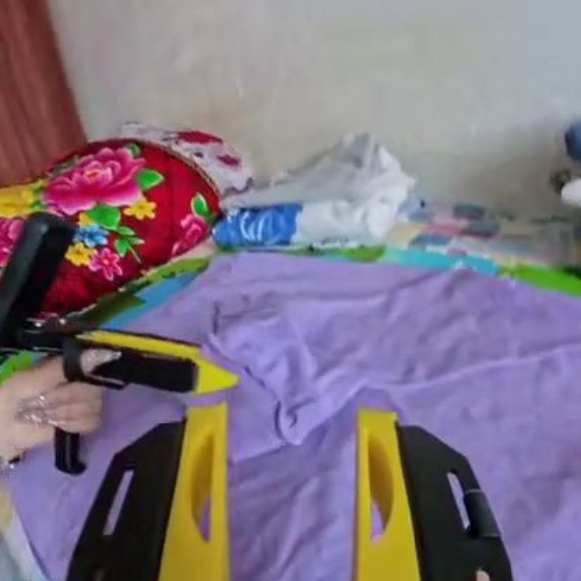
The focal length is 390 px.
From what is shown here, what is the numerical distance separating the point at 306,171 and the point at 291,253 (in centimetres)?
29.9

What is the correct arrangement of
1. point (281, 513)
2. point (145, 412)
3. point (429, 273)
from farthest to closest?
1. point (429, 273)
2. point (145, 412)
3. point (281, 513)

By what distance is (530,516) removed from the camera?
24.8 cm

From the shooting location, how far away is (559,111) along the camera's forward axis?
0.874 metres

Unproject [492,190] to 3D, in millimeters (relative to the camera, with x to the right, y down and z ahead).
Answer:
(572, -318, 1079)

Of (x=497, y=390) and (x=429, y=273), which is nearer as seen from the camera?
(x=497, y=390)

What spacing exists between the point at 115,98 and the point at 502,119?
162.0 cm

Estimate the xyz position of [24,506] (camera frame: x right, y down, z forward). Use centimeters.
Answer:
(-35.9, 25.7, 39.2)

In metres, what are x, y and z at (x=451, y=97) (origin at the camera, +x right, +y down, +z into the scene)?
(0.436, -0.564, 1.031)

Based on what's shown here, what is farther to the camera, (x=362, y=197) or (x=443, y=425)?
(x=362, y=197)

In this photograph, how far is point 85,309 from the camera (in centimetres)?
93.5

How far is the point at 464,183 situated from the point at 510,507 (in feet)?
3.431

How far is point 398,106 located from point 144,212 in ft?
2.612

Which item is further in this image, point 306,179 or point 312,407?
point 306,179

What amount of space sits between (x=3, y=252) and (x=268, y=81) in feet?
3.222

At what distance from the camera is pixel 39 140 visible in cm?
170.3

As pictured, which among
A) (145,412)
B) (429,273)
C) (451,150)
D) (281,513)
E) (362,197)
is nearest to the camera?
(281,513)

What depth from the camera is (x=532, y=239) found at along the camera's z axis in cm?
88.4

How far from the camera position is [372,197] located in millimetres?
922

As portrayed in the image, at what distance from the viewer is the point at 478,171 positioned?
108.0cm

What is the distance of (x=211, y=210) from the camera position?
1.266 m

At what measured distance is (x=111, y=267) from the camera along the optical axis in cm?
100.0

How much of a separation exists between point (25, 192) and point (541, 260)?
1.490m
